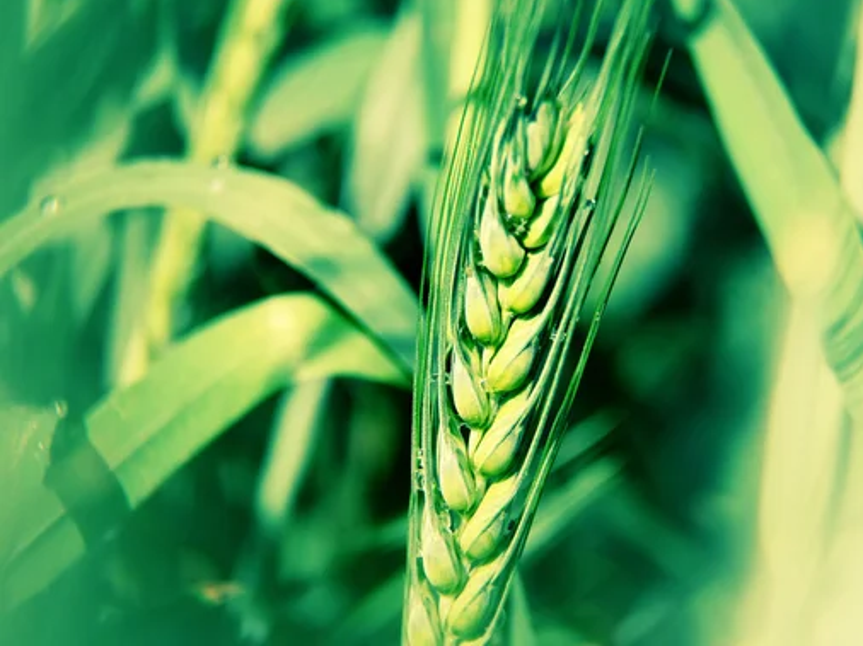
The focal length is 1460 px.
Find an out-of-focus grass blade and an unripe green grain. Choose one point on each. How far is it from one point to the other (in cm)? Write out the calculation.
Out-of-focus grass blade: pixel (389, 135), depth ≈ 20.6 cm
Unripe green grain: pixel (498, 242), depth ≈ 16.5 cm
Offset across the image ≈ 2.3 cm
Depth offset = 20.6 − 16.5 = 4.1 cm
Straight-line distance = √(offset across the image² + depth offset²) = √(2.3² + 4.1²) = 4.7 cm
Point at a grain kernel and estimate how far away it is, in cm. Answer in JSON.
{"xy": [454, 472], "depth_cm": 16.5}
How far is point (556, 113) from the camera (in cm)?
17.1
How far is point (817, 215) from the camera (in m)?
0.182
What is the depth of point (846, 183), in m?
0.185
